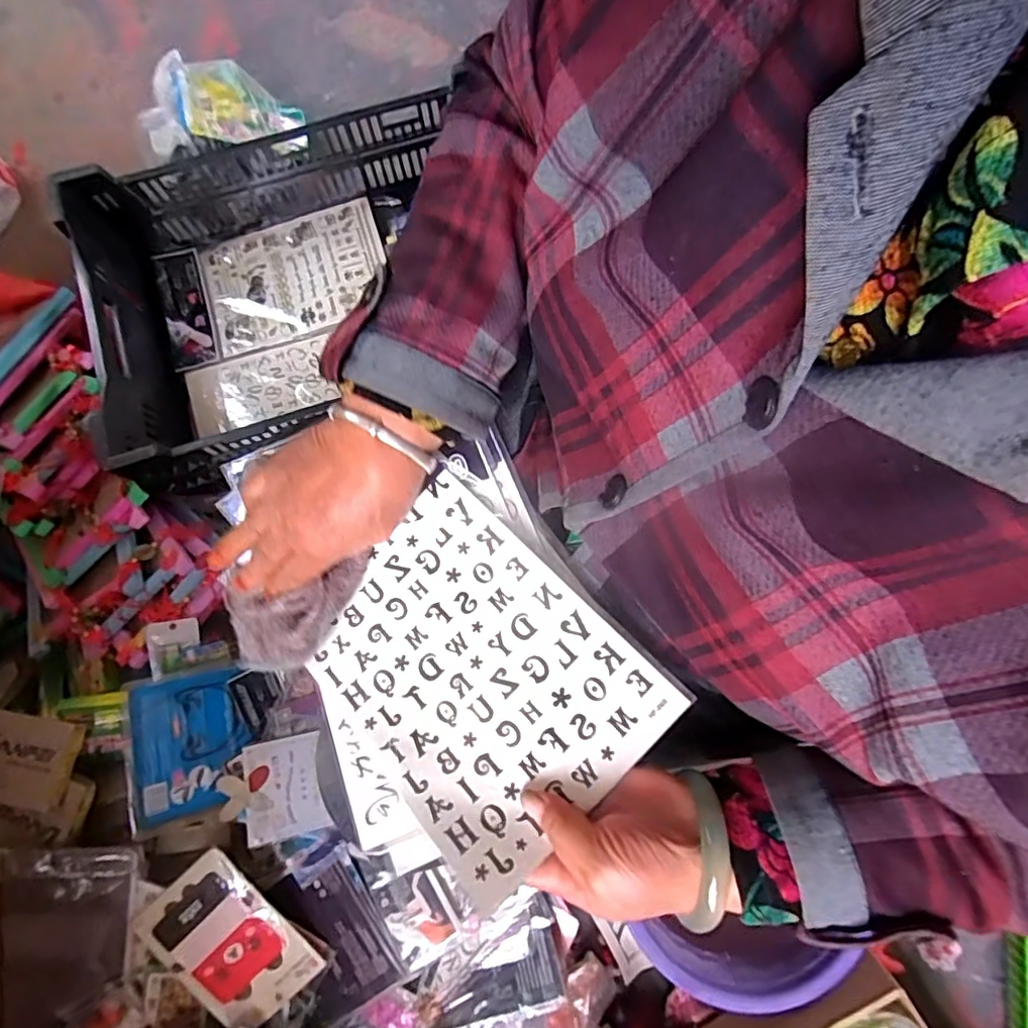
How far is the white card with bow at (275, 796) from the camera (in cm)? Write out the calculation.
Edges: (219, 817), (322, 795)
True span ≈ 11.8 cm
Apparent span = √((322 − 219)² + (817 − 795)²) = 105 px
Focal length ≈ 580 px
Depth = focal length × true span / apparent span = 580 × 11.8 / 105 = 65.2 cm
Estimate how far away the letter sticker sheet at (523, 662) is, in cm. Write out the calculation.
Edges: (370, 556), (611, 789)
True span ≈ 20.7 cm
Apparent span = √((611 − 370)² + (789 − 556)²) = 335 px
Depth = focal length × true span / apparent span = 580 × 20.7 / 335 = 35.8 cm
